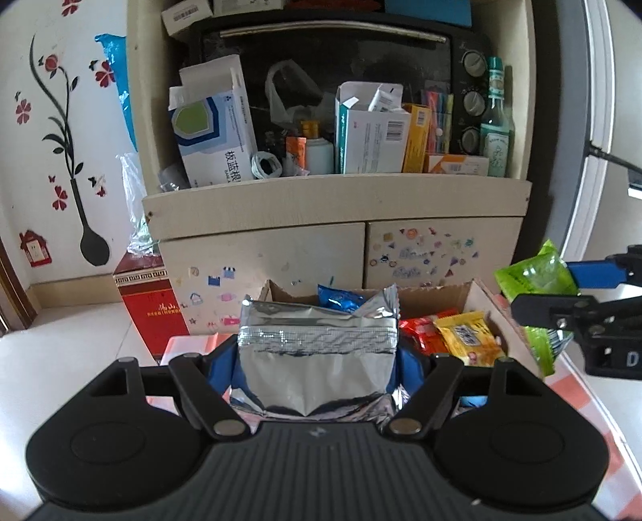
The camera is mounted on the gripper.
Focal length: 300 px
Prompt: How far off is the red packet at (421,332) from whoever took this picture? Give it in centimetres. Tell me briefly.
Response: In this image, the depth of the red packet at (421,332) is roughly 30.9 centimetres.

Prompt: How far off is the yellow packet at (469,338) from whoever took this picture? Give it in centimetres. Tell me briefly.
Response: In this image, the depth of the yellow packet at (469,338) is roughly 29.1 centimetres.

Prompt: How far off is the cardboard box at (477,296) from whoever took this picture? Give it in centimetres. Tell me briefly.
Response: In this image, the depth of the cardboard box at (477,296) is roughly 35.9 centimetres.

Prompt: How far off is the cabinet at (333,200) from whoever took this picture? Give it in centimetres. Tell me briefly.
Response: In this image, the depth of the cabinet at (333,200) is roughly 34.2 centimetres.

Prompt: How far off is the silver foil pack at (317,352) from whoever took this picture? Give it in centimetres. Tell me briefly.
Response: In this image, the depth of the silver foil pack at (317,352) is roughly 12.4 centimetres.

